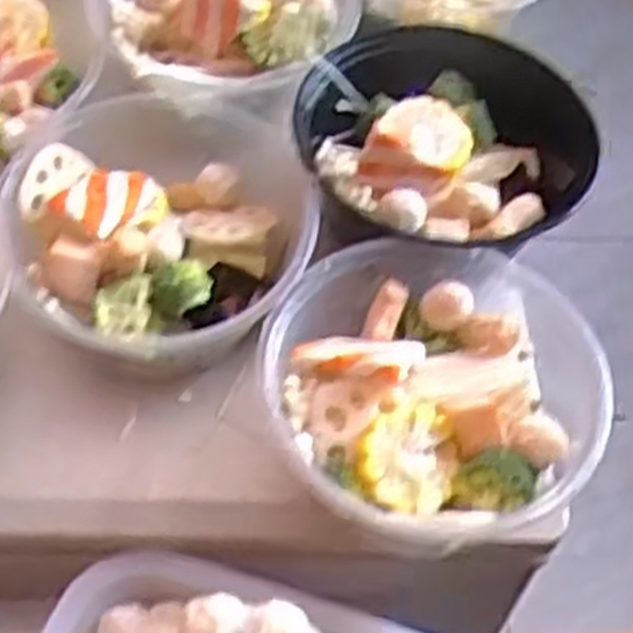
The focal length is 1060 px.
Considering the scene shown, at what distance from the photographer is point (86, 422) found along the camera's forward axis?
0.57 m

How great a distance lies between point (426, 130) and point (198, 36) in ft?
0.51

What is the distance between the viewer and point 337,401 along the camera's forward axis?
513 mm

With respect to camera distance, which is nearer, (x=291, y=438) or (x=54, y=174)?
(x=291, y=438)

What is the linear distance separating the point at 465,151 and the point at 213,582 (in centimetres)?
27.9

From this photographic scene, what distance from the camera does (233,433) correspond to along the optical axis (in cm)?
56.1

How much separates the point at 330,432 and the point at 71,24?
331 millimetres

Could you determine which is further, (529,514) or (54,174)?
(54,174)

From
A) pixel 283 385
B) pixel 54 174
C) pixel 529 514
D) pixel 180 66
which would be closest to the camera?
pixel 529 514

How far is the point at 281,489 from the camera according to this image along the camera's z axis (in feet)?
1.78

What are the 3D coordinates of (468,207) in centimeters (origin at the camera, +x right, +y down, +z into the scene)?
(8.4, -6.0, 58.9)

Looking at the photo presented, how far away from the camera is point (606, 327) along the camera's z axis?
1.68m

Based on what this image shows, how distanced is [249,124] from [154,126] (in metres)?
0.06

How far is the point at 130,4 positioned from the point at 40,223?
0.18 metres

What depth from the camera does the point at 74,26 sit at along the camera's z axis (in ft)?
2.17

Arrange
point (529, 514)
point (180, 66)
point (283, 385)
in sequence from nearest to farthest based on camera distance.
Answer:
point (529, 514) < point (283, 385) < point (180, 66)

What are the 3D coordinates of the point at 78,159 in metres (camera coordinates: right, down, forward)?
(-0.134, -0.088, 0.583)

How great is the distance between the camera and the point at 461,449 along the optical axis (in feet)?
1.65

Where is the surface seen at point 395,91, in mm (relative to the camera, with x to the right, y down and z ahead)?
(49, -138, 646)

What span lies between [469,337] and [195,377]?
14.6 cm

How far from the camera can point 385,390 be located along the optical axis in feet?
1.67

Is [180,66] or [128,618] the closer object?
[128,618]

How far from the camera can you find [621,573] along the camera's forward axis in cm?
153.7
